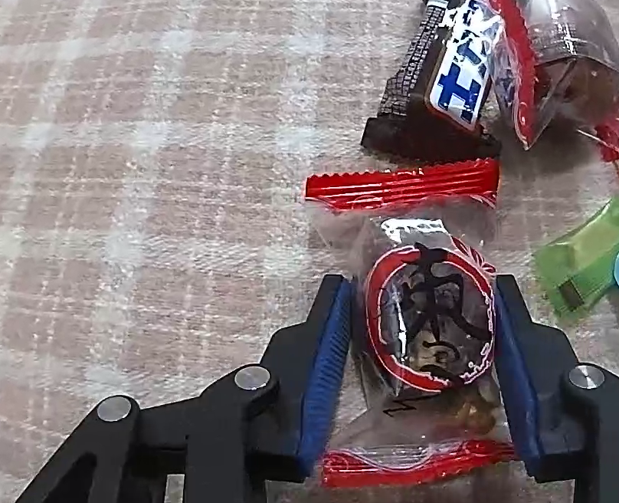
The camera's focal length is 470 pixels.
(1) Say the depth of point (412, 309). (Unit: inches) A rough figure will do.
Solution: approximately 4 in
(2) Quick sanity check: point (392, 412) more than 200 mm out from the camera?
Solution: no
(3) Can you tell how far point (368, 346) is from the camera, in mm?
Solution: approximately 101 mm
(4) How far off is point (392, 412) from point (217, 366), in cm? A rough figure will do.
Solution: approximately 5 cm
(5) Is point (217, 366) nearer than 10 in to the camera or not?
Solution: yes
